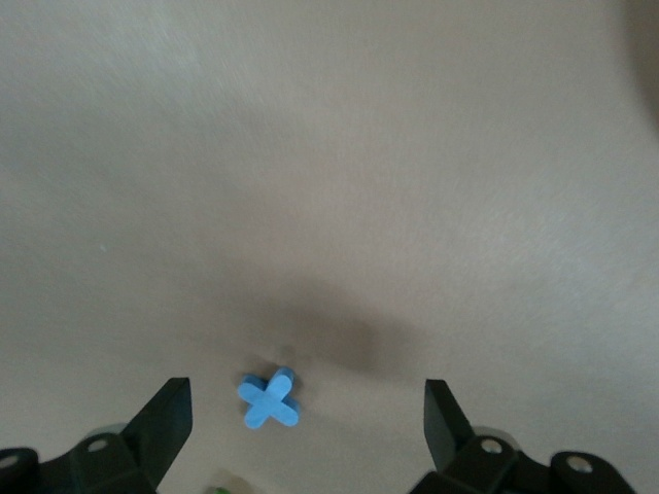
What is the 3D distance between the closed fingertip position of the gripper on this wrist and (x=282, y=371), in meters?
0.019

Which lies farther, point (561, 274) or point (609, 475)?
point (561, 274)

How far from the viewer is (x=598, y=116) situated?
0.158 meters

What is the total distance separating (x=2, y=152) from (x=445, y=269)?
195 mm

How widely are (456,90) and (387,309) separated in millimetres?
94

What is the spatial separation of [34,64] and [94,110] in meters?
0.030

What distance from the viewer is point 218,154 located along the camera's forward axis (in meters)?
0.166

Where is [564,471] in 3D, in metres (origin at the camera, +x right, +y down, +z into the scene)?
(0.055, 0.052, 0.094)

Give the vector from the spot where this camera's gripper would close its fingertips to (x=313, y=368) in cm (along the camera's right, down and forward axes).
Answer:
(0.2, -1.0, 1.4)

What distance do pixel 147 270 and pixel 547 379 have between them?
18.2 centimetres

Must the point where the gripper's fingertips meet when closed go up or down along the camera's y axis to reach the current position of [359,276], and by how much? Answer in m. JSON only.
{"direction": "up", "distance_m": 0.052}

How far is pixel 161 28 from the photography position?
15.9cm

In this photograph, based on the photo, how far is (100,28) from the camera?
0.160m

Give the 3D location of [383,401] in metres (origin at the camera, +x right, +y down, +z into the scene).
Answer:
(0.023, 0.068, 0.179)

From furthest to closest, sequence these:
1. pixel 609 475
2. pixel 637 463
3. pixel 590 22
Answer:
pixel 637 463 → pixel 590 22 → pixel 609 475

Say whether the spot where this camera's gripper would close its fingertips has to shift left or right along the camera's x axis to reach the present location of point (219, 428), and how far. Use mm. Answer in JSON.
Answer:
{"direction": "left", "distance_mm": 42}

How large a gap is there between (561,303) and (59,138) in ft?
0.737

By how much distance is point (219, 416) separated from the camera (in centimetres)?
18.4

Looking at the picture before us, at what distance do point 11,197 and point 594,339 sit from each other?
0.853ft

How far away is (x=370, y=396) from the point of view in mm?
179

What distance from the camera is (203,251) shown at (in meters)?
0.172

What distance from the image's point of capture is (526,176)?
6.39 inches

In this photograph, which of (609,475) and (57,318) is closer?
(609,475)

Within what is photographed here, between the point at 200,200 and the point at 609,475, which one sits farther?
the point at 200,200

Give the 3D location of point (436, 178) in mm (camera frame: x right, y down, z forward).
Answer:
(42, -30, 164)

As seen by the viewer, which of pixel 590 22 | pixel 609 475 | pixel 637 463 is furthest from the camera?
pixel 637 463

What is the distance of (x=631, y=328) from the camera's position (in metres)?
0.170
